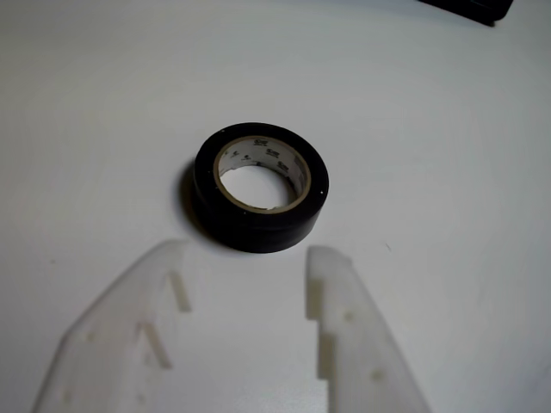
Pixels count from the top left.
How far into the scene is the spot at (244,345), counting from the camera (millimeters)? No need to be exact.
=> It's 213 millimetres away.
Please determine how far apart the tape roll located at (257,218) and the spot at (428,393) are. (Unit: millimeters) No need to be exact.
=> Around 252 millimetres.
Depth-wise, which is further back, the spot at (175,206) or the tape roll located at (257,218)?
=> I think the spot at (175,206).
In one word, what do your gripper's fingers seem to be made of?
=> Plastic
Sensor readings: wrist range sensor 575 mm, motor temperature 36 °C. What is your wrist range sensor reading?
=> My wrist range sensor reads 575 mm.
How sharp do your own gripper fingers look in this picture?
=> Blurry and out of focus
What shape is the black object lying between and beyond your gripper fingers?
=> A ring
